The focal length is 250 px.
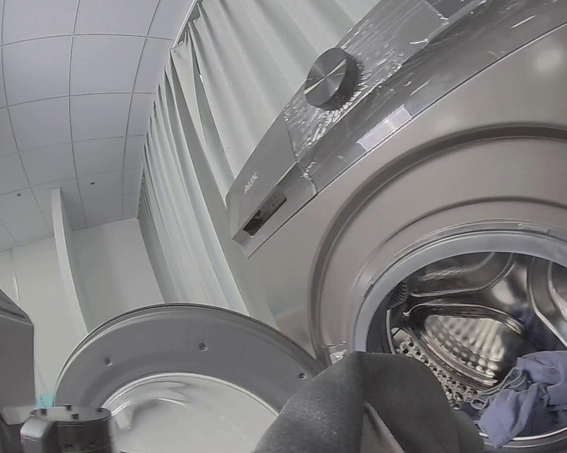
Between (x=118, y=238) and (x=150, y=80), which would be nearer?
(x=150, y=80)

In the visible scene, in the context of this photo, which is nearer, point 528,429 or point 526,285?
point 528,429

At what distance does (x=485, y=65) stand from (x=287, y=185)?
0.728 ft

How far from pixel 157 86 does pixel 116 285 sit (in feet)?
8.878

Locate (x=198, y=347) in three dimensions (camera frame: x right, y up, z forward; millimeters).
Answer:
(-107, -140, 275)

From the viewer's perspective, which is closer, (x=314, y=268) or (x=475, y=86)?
(x=475, y=86)

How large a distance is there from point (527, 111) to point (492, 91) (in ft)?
0.089

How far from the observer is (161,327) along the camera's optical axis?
0.276m

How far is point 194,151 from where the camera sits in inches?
65.93

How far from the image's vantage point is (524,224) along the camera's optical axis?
0.397 feet

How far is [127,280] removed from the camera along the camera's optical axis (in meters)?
3.435

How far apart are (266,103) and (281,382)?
1.155 metres

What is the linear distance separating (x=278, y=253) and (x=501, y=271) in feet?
1.268

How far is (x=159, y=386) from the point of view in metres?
0.255

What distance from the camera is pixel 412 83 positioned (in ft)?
0.536

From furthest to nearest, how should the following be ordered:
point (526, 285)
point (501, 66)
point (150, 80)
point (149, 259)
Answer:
point (149, 259), point (150, 80), point (526, 285), point (501, 66)

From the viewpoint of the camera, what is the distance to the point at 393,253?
0.705ft

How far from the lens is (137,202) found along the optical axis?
12.581 ft

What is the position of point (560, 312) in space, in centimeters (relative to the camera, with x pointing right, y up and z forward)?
(46.3, -12.8, 23.8)

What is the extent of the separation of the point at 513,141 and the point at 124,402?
46.3 centimetres

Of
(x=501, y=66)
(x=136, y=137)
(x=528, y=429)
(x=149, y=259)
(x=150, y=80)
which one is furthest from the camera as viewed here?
(x=149, y=259)

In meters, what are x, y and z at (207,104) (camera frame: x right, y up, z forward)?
(-0.514, 0.807, 1.603)

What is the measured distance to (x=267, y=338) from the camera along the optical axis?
0.291 meters
